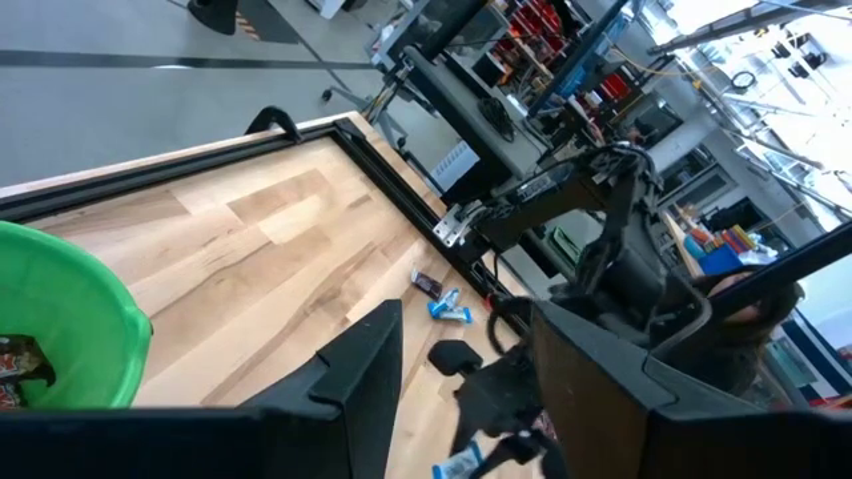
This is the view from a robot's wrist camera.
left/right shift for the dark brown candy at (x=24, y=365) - 11.5 inches left
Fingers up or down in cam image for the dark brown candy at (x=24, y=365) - Down
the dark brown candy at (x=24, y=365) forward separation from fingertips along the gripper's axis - 6.0 inches
